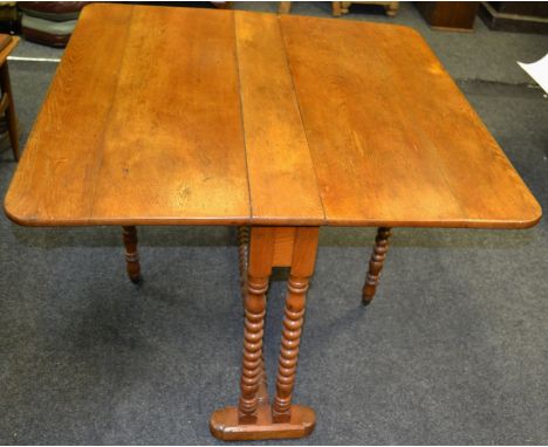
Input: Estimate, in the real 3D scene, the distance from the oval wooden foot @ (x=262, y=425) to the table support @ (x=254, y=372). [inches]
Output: Straight line: 7.7 in.
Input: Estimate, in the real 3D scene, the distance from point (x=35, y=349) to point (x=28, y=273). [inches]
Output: Straight line: 13.3 in.
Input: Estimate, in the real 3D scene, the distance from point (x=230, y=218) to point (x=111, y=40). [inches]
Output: Straight line: 32.5 in.
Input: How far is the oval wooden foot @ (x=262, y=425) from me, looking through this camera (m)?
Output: Roughly 2.410 m.
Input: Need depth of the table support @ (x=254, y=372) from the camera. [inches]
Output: Somewhere near 90.2 in.
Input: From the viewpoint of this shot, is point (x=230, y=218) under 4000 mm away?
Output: Yes
